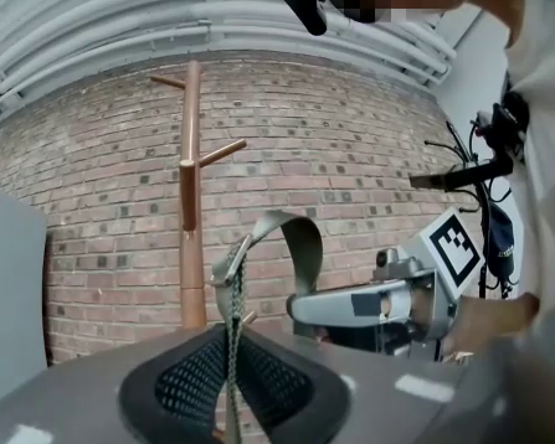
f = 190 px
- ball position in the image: Not in view
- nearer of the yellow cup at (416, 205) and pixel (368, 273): No yellow cup in this image
